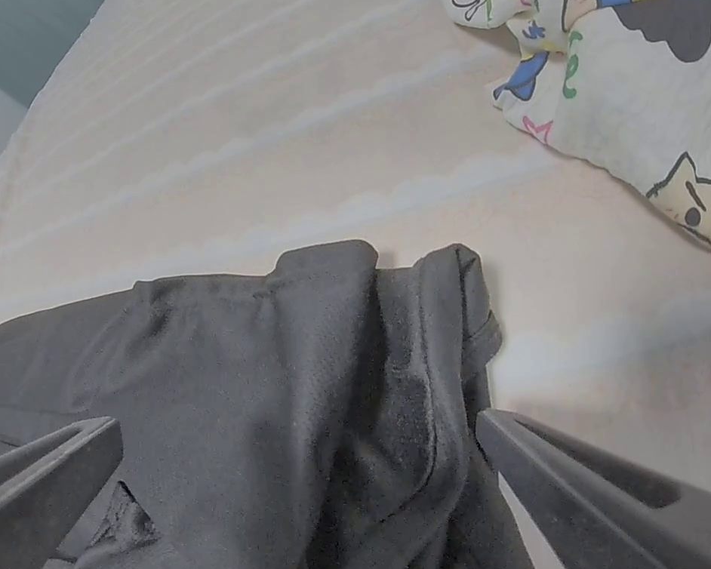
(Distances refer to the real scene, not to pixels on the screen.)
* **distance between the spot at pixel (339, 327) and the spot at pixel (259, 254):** 0.082 m
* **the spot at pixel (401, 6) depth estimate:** 0.223 m
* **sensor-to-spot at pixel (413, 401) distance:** 0.120 m
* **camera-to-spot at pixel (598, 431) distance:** 0.113 m
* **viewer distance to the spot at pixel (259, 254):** 0.195 m
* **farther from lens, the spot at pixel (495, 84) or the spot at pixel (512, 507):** the spot at pixel (495, 84)
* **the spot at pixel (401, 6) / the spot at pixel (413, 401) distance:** 0.242 m
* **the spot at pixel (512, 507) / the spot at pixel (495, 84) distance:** 0.174 m
